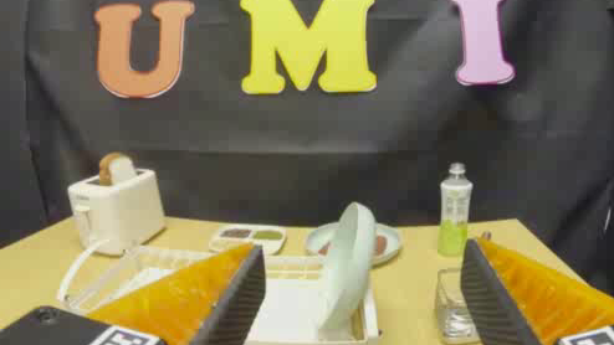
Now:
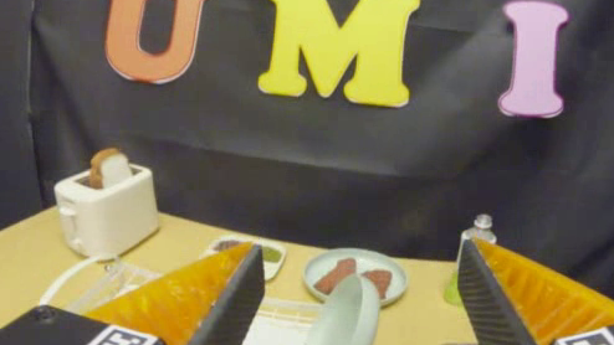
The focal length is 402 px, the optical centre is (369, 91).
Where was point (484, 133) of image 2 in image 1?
[449, 105]
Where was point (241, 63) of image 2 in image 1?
[225, 70]
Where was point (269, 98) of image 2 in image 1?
[253, 98]
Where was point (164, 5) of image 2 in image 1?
[149, 27]
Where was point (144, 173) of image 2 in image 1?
[148, 173]
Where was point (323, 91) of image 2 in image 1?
[301, 85]
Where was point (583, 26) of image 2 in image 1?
[521, 1]
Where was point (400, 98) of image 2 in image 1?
[369, 83]
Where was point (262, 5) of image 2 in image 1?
[238, 17]
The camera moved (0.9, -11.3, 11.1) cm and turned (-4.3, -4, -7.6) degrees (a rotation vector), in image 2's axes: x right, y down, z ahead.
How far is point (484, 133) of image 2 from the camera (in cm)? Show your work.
Match in image 1: (449, 105)
Lens distortion: too large to triangulate
Depth ≈ 88.2 cm
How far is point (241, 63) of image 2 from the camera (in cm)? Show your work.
Match in image 1: (225, 70)
Lens distortion: too large to triangulate
Depth ≈ 89.3 cm
